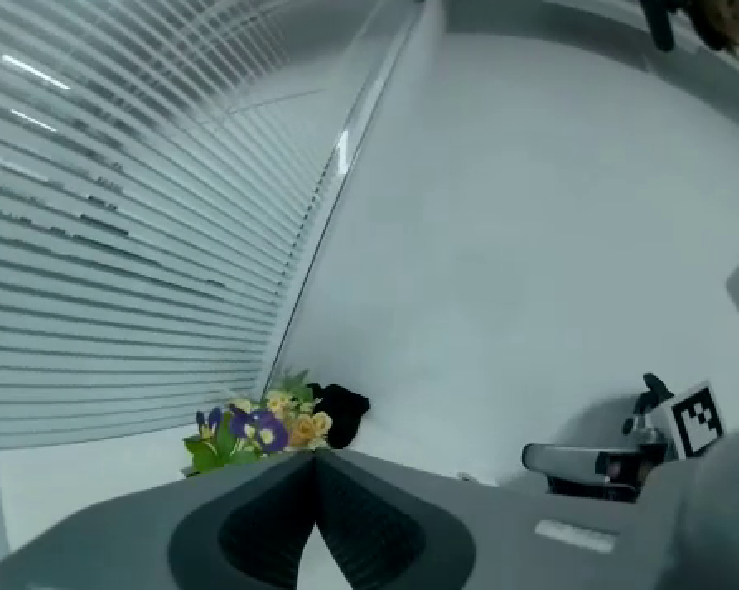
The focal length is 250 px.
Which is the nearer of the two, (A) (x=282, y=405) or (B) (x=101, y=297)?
(B) (x=101, y=297)

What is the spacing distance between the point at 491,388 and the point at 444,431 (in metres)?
0.182

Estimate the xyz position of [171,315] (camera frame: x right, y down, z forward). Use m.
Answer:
(-0.298, 0.025, 0.303)

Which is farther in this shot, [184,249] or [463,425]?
[463,425]

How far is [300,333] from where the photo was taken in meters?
0.598

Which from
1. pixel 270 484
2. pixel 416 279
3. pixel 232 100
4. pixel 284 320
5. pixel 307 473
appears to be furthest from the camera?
pixel 416 279

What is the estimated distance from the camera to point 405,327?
772 millimetres

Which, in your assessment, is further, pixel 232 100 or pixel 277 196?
pixel 277 196

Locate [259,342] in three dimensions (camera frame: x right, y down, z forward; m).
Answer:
(-0.249, 0.106, 0.522)

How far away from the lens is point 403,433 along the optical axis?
0.696 meters

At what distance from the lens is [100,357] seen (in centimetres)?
20.2

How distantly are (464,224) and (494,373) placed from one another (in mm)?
460

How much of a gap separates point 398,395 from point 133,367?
2.218 ft

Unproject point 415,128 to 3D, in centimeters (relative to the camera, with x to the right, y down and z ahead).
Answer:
(19.8, -65.4, 92.0)

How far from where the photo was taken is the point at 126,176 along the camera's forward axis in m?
0.202

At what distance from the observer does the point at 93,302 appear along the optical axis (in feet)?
0.625

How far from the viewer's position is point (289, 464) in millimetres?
82

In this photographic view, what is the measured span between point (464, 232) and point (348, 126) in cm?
46.3

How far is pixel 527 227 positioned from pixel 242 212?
0.795 metres

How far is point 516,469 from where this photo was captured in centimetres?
58.8

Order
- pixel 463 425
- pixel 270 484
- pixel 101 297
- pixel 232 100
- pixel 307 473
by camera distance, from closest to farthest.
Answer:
pixel 270 484 → pixel 307 473 → pixel 101 297 → pixel 232 100 → pixel 463 425

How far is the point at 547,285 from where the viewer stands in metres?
0.691

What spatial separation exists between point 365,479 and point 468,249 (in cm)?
79.8
